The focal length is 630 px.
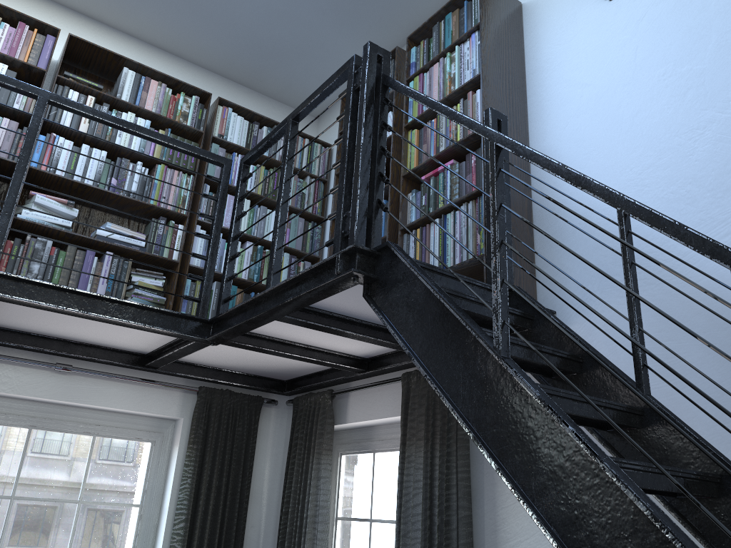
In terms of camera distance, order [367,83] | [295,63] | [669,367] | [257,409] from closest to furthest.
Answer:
[669,367] → [367,83] → [257,409] → [295,63]

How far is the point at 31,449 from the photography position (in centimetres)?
323

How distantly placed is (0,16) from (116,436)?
238 cm

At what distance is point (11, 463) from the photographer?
3.16 meters

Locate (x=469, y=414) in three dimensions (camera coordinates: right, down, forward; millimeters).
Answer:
(246, 392, 1495)

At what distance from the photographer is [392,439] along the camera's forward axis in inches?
127

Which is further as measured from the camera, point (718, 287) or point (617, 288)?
point (617, 288)

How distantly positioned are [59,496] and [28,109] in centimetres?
201

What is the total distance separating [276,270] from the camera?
2476mm

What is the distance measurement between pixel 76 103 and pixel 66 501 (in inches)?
79.0

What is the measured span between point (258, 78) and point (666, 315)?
12.3 ft

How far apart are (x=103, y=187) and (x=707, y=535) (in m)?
3.12

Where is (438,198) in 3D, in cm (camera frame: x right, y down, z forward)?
(33, -23, 285)

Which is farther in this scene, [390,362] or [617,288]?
[390,362]

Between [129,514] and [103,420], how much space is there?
52 cm

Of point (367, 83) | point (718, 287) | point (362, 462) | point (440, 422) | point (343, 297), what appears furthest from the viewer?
point (362, 462)

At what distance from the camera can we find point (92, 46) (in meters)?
3.62

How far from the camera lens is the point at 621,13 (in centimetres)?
259

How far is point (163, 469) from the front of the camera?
3559 mm

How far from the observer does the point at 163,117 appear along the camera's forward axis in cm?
374

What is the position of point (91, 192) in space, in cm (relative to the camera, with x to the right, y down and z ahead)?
(-149, -31, 342)

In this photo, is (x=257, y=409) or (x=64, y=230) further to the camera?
(x=257, y=409)

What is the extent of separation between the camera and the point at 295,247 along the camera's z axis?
4.04m
